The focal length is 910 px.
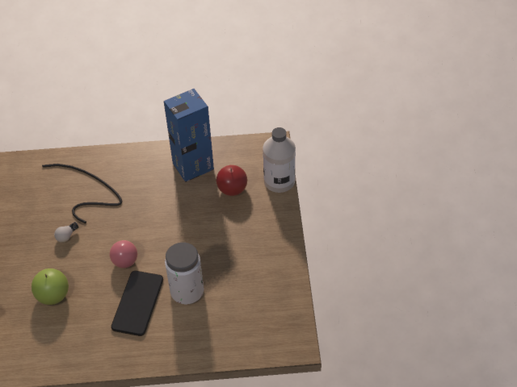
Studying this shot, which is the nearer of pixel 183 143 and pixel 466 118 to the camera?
pixel 183 143

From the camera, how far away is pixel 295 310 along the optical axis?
5.882 ft

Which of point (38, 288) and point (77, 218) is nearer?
point (38, 288)

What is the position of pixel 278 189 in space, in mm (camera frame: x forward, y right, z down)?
(1975, 43, -8)

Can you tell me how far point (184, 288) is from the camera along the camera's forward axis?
1.75 m

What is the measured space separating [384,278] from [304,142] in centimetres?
58.1

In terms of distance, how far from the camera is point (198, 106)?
187.1cm

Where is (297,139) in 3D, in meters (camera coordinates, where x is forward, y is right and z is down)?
(2.992, 0.129, -0.177)

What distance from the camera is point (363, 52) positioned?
10.663ft

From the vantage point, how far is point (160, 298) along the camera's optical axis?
181.6 centimetres

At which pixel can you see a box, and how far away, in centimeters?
(189, 134), 190.0 centimeters

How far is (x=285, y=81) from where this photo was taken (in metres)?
3.17

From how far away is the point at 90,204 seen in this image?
1.97 meters

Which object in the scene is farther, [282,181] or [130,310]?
[282,181]

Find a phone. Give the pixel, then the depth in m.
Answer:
(137,303), 1.801 m

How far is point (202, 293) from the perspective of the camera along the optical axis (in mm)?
1810

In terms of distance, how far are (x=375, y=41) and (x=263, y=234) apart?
157.1cm

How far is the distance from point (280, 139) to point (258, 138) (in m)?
0.21

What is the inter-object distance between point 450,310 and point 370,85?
92.2 cm
